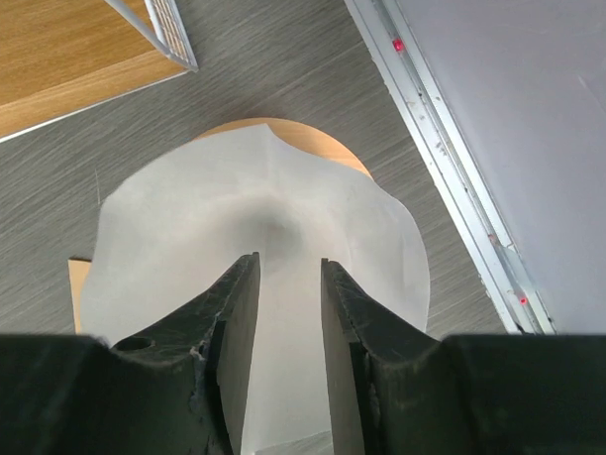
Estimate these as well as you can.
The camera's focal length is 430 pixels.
How far ahead along the tool axis is the white filter from the TCP? Give it in cm. Reply in plain English.
To be level with the white filter, the gripper must still advance 1.5 centimeters.
Sideways move to line up with the white filter, please. Give it in cm. Reply in plain English.
Laterally, the white filter lies away from the gripper tips by 1.7 centimeters left.
